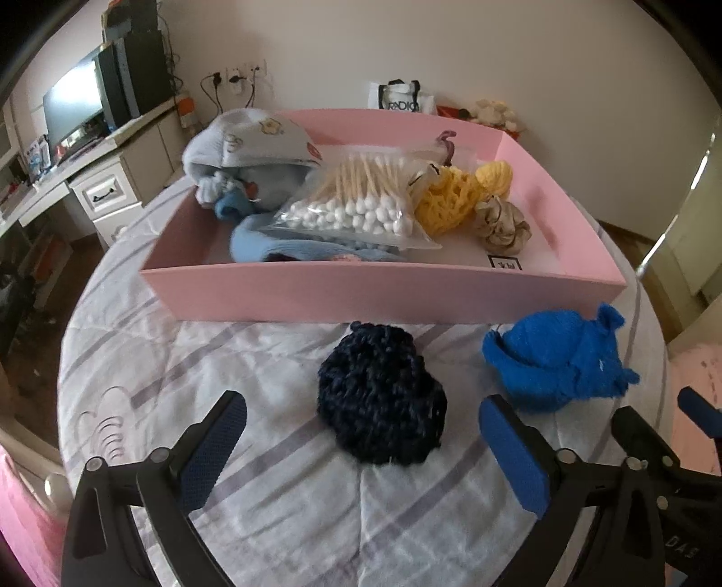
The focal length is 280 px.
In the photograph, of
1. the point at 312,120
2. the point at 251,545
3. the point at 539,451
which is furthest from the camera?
the point at 312,120

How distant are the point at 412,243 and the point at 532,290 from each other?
0.077m

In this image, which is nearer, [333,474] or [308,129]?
[333,474]

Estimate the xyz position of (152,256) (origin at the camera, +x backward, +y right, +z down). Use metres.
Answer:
(-0.139, -0.135, -0.039)

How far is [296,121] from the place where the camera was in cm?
25.9

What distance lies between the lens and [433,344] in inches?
6.52

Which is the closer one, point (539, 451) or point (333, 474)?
point (539, 451)

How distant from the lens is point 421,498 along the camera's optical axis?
0.385 ft

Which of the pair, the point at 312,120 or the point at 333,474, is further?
the point at 312,120

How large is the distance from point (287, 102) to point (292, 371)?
1.323 m

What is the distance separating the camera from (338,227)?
0.500 feet

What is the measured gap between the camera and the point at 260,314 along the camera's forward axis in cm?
16.3

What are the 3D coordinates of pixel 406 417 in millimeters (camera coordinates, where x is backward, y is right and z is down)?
(-127, 19, 47)

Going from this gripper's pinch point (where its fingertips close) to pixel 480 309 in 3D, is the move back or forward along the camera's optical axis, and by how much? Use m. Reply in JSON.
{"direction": "forward", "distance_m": 0.033}

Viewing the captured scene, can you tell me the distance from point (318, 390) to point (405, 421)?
0.156 ft

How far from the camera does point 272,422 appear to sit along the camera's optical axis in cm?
13.4

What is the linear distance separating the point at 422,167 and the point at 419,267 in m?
0.099

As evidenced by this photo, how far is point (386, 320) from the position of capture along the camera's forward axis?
17.2cm

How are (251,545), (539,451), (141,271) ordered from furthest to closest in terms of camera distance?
(141,271) > (251,545) > (539,451)

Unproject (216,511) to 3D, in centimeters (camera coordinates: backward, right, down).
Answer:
(-10.5, -7.6, 9.8)

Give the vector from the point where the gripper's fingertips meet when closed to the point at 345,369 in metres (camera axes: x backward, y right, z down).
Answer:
(-0.012, -0.010, -0.009)

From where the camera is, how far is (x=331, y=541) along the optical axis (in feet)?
0.341

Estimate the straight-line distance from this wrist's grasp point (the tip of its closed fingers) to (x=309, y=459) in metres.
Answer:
0.045

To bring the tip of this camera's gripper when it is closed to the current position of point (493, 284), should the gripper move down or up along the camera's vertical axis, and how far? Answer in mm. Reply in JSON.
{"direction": "up", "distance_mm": 53}

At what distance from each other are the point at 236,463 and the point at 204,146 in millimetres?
191

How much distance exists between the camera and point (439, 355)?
6.35 inches

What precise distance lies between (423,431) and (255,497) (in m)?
0.090
